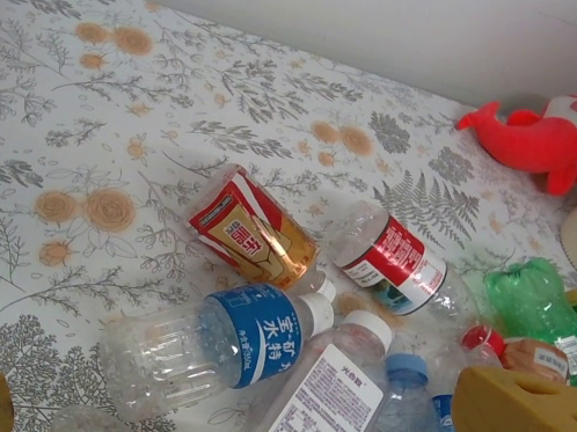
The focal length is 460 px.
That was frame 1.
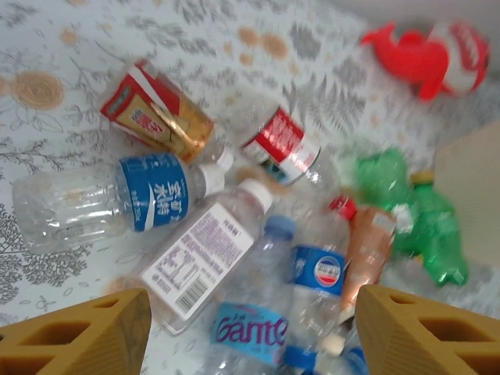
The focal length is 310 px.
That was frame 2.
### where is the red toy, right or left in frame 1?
right

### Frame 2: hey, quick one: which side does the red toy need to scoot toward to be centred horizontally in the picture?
left

